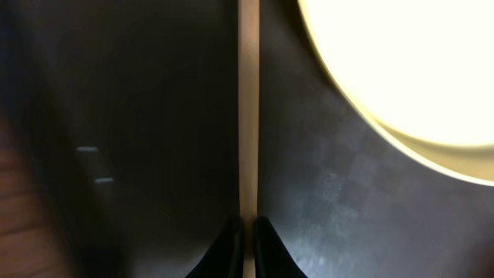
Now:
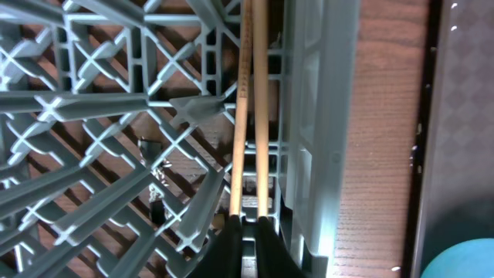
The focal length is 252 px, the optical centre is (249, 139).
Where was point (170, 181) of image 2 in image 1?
out of view
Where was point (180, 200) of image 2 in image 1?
out of view
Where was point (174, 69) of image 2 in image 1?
out of view
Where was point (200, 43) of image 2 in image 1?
out of view
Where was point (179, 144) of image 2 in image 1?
out of view
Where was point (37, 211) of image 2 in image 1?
out of view
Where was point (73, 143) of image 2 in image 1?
out of view
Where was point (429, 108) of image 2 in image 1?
out of view
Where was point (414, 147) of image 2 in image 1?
out of view
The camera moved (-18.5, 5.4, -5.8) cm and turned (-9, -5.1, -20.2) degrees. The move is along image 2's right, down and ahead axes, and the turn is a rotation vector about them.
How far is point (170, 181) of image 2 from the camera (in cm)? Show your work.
Match in image 1: out of view, so can't triangulate
Depth ≈ 19.6 cm
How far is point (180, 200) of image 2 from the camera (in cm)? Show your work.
Match in image 1: out of view, so can't triangulate
Depth ≈ 19.5 cm
